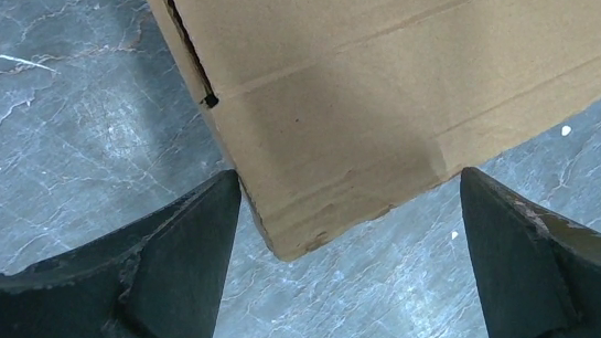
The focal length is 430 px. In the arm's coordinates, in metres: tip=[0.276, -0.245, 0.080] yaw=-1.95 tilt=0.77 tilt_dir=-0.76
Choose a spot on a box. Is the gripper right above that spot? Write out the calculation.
Box: pixel (379, 22)
Where the gripper would land: (343, 177)
Error right in the image: about 0.013 m
Error up in the image: about 0.052 m
Image right, in the arm's axes = (cos(yaw), sin(yaw)) = (cos(-1.95), sin(-1.95)) = (-0.370, -0.929)
Image up, in the arm's axes = (-sin(yaw), cos(yaw)) = (0.929, -0.370)
Move = error right * image right + error up * image up = 0.013 * (-0.370, -0.929) + 0.052 * (0.929, -0.370) = (0.043, -0.031) m
Goal = tip + move = (0.276, -0.245) + (0.043, -0.031) = (0.319, -0.276) m
Length of the move = sqrt(0.043^2 + (-0.031)^2) = 0.053 m
Lined up (within 0.02 m)? 0.053 >= 0.02, so no
